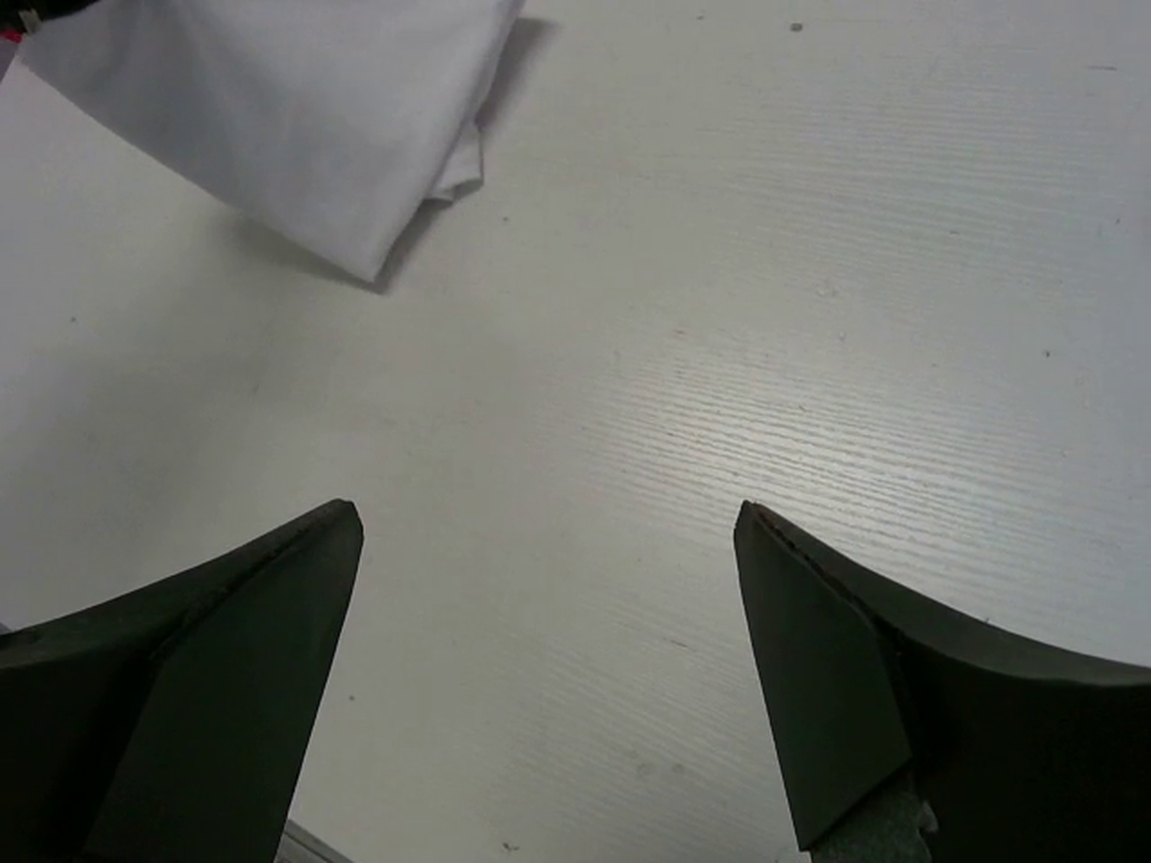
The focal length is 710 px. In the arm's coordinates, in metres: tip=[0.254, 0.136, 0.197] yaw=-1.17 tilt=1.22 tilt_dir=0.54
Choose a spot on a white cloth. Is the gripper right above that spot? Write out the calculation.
White cloth: pixel (321, 115)
Where the gripper would land: (704, 596)
Gap right in the image ≈ -0.191 m
Gap up in the image ≈ 0.264 m
Image right, in the arm's axes = (cos(yaw), sin(yaw)) = (cos(-1.17), sin(-1.17)) = (0.390, -0.921)
Image up, in the arm's axes = (-sin(yaw), cos(yaw)) = (0.921, 0.390)
Move = gap right · image right + gap up · image up = -0.191 · (0.390, -0.921) + 0.264 · (0.921, 0.390) = (0.169, 0.279) m
Goal = tip + move = (0.254, 0.136) + (0.169, 0.279) = (0.423, 0.415) m
Length of the move = √(0.169² + 0.279²) = 0.326 m
Lined up (within 0.02 m)? 0.326 ≥ 0.02, so no
